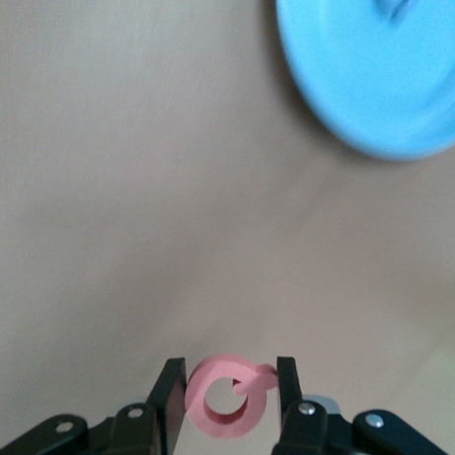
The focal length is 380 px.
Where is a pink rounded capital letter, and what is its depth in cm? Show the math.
Pixel: (202, 403)
Edge pixels: (217, 437), (240, 357)
Size in the image = √((240 - 217)² + (437 - 357)²) = 83 px
Real size ≈ 3.5 cm
Distance from the camera = focal length × real size / size in the image = 380 × 3.5 / 83 = 16.0 cm
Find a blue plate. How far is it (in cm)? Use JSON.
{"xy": [411, 89], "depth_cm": 27.5}
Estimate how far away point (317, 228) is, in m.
0.286
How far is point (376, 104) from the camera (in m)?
0.267
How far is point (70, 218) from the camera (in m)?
0.233
